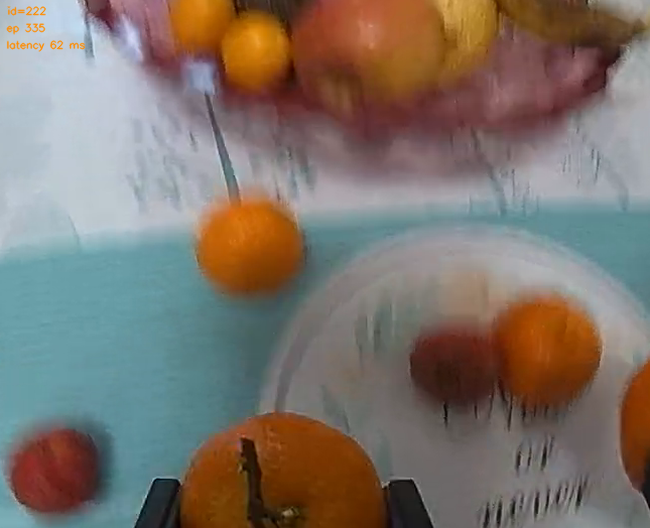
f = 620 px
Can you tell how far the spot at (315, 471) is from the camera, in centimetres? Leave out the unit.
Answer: 10.1
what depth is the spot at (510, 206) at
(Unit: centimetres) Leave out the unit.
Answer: 29.6
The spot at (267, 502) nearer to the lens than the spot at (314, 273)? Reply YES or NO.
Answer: YES
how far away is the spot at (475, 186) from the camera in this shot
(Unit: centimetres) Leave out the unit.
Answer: 29.9
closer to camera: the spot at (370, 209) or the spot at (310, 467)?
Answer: spot at (310, 467)
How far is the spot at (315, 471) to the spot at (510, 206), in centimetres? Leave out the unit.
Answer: 22.5
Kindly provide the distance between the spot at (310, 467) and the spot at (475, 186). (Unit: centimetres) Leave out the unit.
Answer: 22.4
